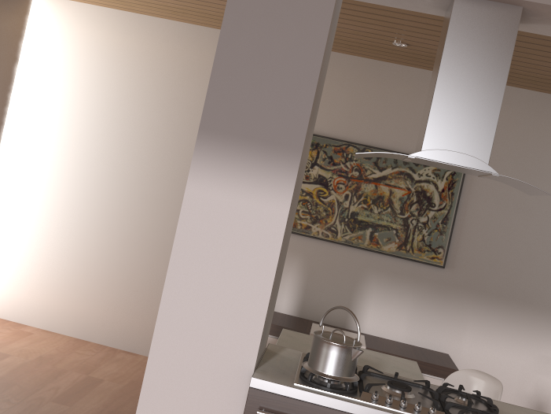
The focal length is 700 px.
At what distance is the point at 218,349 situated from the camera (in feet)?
8.57

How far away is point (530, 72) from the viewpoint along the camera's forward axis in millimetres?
4736

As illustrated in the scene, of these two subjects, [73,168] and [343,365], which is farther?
[73,168]

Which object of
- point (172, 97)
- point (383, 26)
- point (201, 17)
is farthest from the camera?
point (172, 97)

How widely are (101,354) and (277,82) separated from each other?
3548 mm

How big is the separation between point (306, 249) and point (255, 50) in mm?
3093

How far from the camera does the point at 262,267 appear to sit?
259 cm

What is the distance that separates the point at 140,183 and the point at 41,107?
1.06 metres

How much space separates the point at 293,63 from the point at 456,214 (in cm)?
316

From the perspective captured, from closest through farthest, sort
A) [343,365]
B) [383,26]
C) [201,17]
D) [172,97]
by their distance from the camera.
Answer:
[343,365]
[383,26]
[201,17]
[172,97]

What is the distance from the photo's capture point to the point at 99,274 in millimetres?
5690

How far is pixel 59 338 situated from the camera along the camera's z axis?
5590 millimetres

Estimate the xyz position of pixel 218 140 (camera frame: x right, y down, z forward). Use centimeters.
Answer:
(-22, -25, 260)

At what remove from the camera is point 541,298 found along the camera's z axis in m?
5.35

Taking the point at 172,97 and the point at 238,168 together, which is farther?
the point at 172,97

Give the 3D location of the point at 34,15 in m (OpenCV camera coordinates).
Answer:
(-2.02, -1.60, 5.71)

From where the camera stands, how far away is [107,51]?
5651mm

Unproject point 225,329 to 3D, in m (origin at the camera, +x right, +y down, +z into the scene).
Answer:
(-0.18, 0.45, 2.61)

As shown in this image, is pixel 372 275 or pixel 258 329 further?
pixel 372 275

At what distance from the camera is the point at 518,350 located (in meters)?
5.37

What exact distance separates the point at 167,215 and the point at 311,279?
127 cm

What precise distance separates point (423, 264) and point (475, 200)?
24.9 inches

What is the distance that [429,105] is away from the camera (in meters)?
2.65
